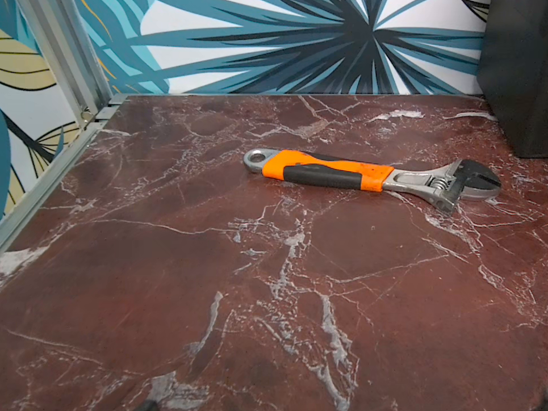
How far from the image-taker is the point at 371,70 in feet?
1.366

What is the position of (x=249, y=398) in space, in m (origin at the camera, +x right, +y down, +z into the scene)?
(-0.010, 0.091, 0.200)

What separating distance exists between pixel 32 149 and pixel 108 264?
0.219 metres

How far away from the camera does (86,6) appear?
43.7cm

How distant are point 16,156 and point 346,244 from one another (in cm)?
33.5

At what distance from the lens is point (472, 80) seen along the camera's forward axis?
1.307ft

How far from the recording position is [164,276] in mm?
265

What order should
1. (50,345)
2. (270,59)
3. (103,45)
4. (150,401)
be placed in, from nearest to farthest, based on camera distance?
(150,401) < (50,345) < (270,59) < (103,45)

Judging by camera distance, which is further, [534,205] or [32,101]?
[32,101]

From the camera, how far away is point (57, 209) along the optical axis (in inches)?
12.88

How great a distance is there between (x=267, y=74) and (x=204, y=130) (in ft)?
0.367

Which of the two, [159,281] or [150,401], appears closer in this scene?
[150,401]

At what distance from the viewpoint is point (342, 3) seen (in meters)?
0.383

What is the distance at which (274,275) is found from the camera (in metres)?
0.251

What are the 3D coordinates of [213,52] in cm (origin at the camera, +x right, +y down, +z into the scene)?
(-6.2, -15.9, 44.1)

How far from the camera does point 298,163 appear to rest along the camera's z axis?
1.000 feet

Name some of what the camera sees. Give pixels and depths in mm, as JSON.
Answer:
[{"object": "orange-handled wrench", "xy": [368, 177], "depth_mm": 286}]

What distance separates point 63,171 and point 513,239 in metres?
0.364
